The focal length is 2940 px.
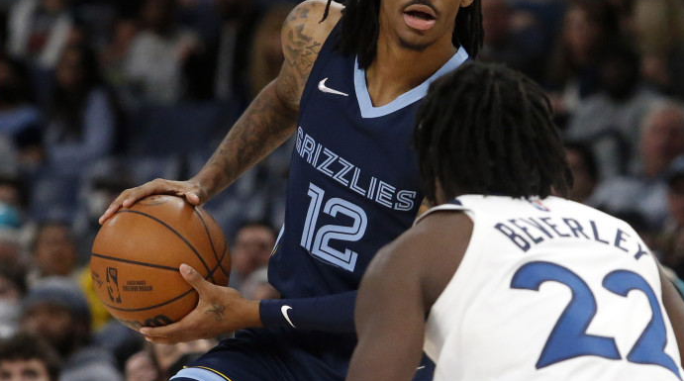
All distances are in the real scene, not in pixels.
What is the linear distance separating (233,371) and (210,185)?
3.19 feet

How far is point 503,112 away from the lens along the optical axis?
632 cm

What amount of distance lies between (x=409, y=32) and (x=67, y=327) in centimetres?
824

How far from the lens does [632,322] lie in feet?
19.6

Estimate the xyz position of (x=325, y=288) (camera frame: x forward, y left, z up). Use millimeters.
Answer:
(8131, 47, -271)

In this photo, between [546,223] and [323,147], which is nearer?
[546,223]

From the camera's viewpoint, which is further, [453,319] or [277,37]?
[277,37]

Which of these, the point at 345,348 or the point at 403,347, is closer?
the point at 403,347

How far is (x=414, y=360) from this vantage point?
19.2 feet

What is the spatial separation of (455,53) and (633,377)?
2.63 metres

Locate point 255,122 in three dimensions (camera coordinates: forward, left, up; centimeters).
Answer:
(899, 26, 21)

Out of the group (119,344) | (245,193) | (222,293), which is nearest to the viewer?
(222,293)

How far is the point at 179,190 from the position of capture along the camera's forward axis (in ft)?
27.5

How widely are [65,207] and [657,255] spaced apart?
8465mm

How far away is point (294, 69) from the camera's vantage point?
8794 mm

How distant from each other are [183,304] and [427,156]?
1.65 meters

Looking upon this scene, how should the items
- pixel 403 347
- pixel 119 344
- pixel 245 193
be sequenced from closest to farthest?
1. pixel 403 347
2. pixel 119 344
3. pixel 245 193

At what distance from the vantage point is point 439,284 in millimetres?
5950

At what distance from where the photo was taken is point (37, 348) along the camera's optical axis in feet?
44.9

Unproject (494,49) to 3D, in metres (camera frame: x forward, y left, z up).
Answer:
(21.21, -1.10, 1.01)

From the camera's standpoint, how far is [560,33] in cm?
2150

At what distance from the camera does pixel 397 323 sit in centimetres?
585

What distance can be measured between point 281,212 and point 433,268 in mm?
14850
